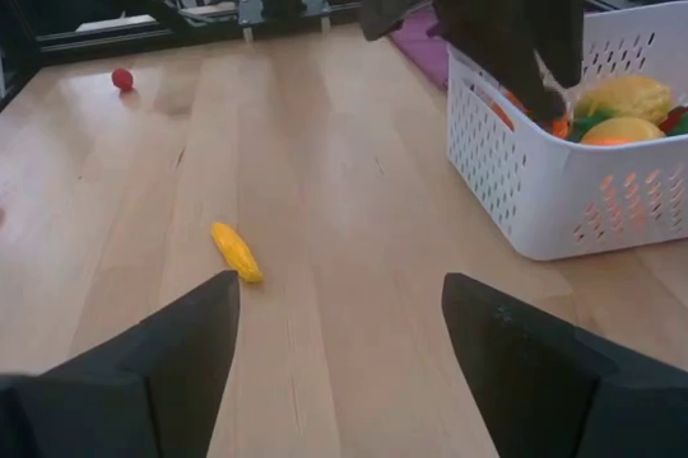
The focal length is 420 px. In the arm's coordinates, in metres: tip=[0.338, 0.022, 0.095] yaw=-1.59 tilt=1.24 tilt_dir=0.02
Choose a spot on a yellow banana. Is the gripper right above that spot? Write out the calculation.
Yellow banana: pixel (236, 252)
Where the gripper would land: below the image
Gap right in the image ≈ -0.065 m
Gap up in the image ≈ 0.116 m
Image right, in the arm's axes = (cos(yaw), sin(yaw)) = (cos(-1.59), sin(-1.59)) = (-0.019, -1.000)
Image up, in the arm's axes = (-sin(yaw), cos(yaw)) = (1.000, -0.019)
Move = gap right × image right + gap up × image up = -0.065 × (-0.019, -1.000) + 0.116 × (1.000, -0.019) = (0.117, 0.063) m
Target = tip + move = (0.338, 0.022) + (0.117, 0.063) = (0.455, 0.085) m
Length of the move = √(0.117² + 0.063²) = 0.133 m
Lined up (within 0.02 m)? 0.133 ≥ 0.02, so no
